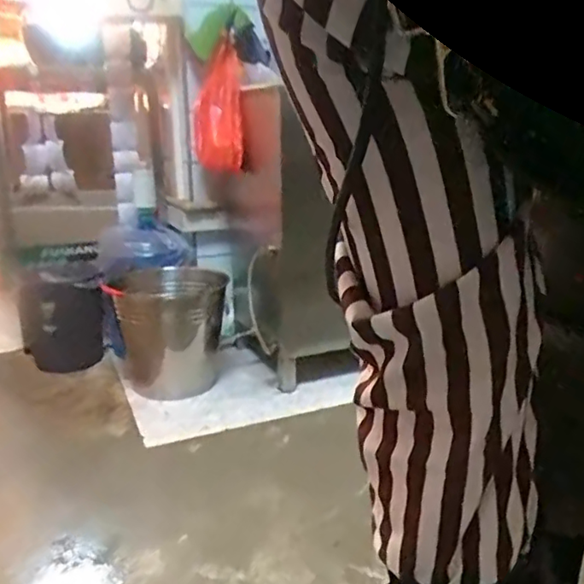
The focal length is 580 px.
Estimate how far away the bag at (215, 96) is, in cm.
167.3
